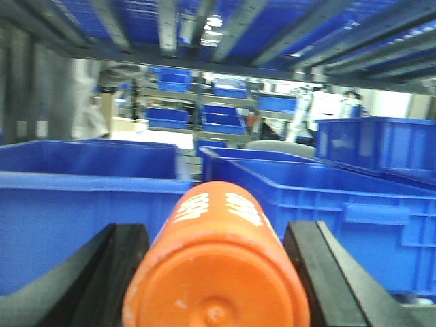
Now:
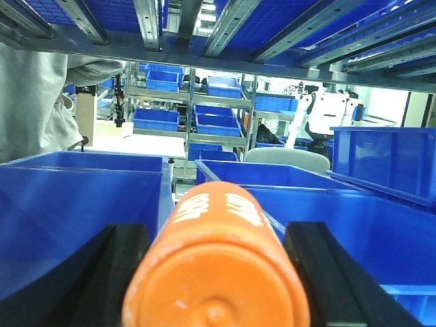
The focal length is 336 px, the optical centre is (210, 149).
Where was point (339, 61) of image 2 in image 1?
[320, 65]
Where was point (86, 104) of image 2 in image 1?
[106, 102]
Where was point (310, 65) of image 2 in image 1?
[296, 69]
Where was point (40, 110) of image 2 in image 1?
[74, 106]
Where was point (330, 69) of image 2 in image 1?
[311, 72]
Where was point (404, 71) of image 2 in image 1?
[373, 73]
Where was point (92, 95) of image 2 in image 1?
[111, 94]
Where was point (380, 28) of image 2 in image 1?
[338, 42]
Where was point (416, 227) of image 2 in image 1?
[360, 186]
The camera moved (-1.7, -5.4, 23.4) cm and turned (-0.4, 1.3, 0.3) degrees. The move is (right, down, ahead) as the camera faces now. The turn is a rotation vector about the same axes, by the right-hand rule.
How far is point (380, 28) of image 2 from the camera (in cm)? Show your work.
Match in image 1: (338, 42)
Lens distortion: small
With the camera's turn undone = (338, 42) rotated by (0.4, -1.3, -0.3) degrees = (329, 40)
Disparity in x = 329 - 380 = -51 px
Pixels from centre = 329 - 210 = 119 px
Depth = (focal length · move right - pixels from centre · move ahead) / disparity = (336 · (-1.7) - 119 · 23.4) / (-51) = (-571.2 - 2784.6) / (-51) = -3355.8 / (-51) = 65.8 cm
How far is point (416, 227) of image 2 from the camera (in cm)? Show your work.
Match in image 1: (360, 186)
Lens distortion: small
With the camera's turn undone = (360, 186) rotated by (0.4, -1.3, -0.3) degrees = (351, 183)
Disparity in x = 351 - 416 = -65 px
Pixels from centre = 351 - 210 = 141 px
Depth = (focal length · move right - pixels from centre · move ahead) / disparity = (336 · (-1.7) - 141 · 23.4) / (-65) = (-571.2 - 3299.4) / (-65) = -3870.6 / (-65) = 59.5 cm
